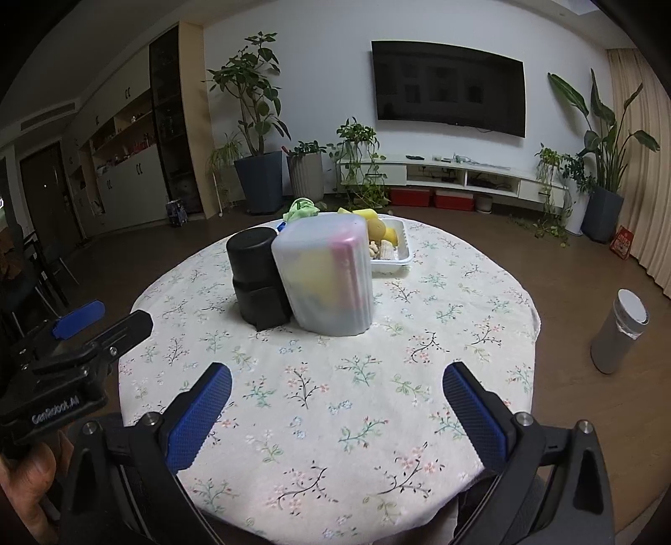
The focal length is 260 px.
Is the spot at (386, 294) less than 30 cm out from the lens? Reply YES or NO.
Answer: NO.
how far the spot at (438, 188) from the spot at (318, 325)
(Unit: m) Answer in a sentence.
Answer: Between the spot at (438, 188) and the spot at (318, 325), the distance is 2.023 m.
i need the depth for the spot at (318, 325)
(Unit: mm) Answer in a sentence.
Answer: Looking through the camera, the spot at (318, 325) is about 313 mm away.
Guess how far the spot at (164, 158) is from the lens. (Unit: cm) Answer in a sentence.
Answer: Seen from the camera, the spot at (164, 158) lies at a depth of 202.2 cm.
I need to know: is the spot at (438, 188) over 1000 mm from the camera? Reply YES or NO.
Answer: YES.
